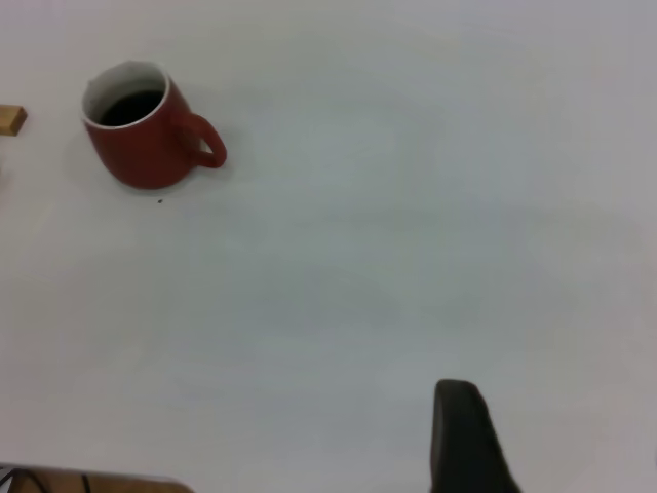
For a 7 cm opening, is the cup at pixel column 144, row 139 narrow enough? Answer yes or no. No.
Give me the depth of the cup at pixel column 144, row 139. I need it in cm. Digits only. 53.6
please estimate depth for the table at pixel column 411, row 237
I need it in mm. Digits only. 547
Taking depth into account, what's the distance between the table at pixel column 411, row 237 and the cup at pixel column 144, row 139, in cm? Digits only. 24.5
